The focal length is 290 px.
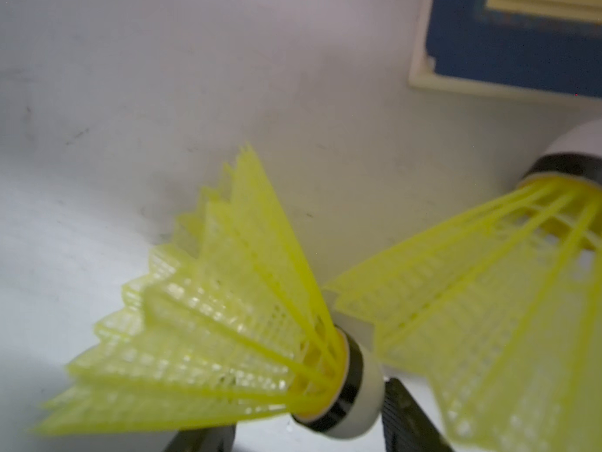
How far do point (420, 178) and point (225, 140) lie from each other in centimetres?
5.8

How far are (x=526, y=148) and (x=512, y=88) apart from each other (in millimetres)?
20

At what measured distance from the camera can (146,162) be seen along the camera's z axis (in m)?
0.091

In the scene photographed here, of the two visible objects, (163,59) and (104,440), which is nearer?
(163,59)

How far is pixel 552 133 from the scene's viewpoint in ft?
0.265

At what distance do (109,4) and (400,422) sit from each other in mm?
134

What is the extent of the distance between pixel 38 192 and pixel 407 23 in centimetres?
12.1

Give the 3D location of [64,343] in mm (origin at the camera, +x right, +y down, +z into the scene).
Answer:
(-89, 41, 110)

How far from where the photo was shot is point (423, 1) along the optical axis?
0.249 ft

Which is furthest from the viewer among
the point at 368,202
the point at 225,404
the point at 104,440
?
the point at 104,440

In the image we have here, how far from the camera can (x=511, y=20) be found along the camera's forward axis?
0.067 metres

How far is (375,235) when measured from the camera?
3.61 inches

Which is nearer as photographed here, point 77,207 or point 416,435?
point 416,435

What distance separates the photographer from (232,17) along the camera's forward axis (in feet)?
0.261

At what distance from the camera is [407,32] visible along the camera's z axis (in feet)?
0.255

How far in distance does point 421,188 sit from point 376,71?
33mm

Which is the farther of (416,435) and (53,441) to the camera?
(53,441)

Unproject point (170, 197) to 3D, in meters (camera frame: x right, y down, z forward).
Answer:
(-0.041, -0.008, 0.093)

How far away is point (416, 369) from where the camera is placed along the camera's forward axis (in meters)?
0.100

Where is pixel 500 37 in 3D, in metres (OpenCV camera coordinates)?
(0.046, -0.040, 0.068)

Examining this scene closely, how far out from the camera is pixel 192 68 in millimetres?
84

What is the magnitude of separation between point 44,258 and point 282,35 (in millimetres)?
105

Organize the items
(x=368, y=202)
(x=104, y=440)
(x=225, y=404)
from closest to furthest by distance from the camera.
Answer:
(x=225, y=404) → (x=368, y=202) → (x=104, y=440)
